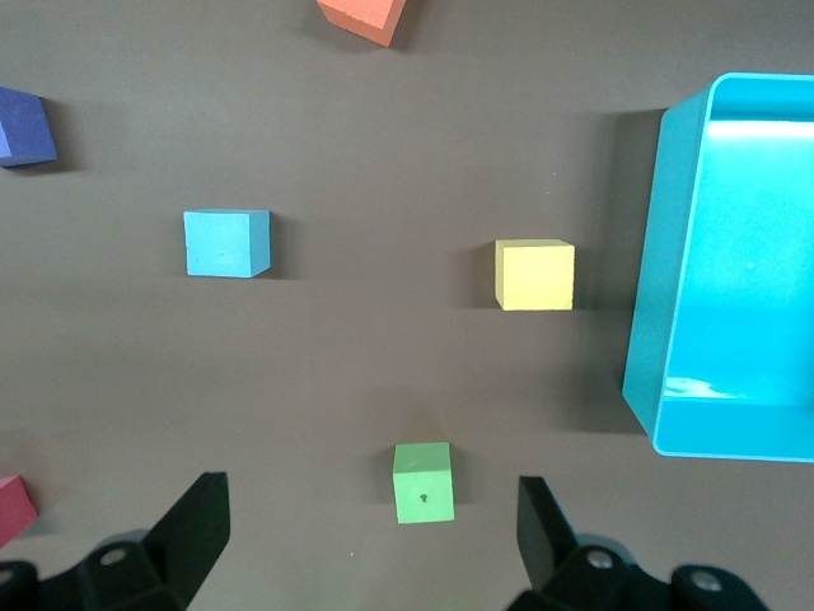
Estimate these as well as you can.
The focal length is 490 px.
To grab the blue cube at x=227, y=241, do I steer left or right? left
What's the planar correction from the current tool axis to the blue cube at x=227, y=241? 15.5 centimeters left / 8.7 centimeters up
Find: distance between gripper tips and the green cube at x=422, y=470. 35.8 centimeters
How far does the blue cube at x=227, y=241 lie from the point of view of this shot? 45.3 centimeters
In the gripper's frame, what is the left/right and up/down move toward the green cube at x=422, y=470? 2.7 centimeters right / 14.6 centimeters down
